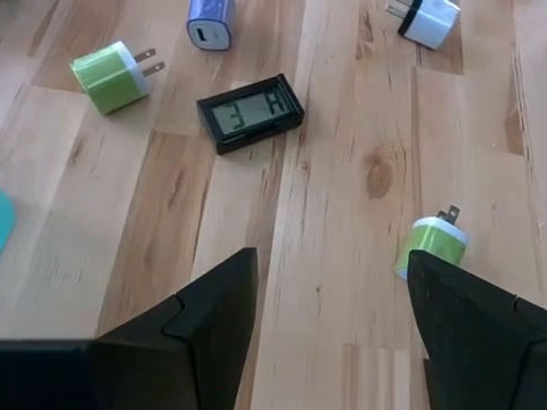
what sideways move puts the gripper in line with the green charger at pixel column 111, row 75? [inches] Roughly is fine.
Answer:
Left 5 in.
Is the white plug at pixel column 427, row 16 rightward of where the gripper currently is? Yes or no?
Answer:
Yes.
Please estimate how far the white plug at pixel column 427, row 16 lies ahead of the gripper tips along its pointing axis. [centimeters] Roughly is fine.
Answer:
21 cm.
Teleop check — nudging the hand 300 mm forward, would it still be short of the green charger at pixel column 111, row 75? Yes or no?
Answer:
No.
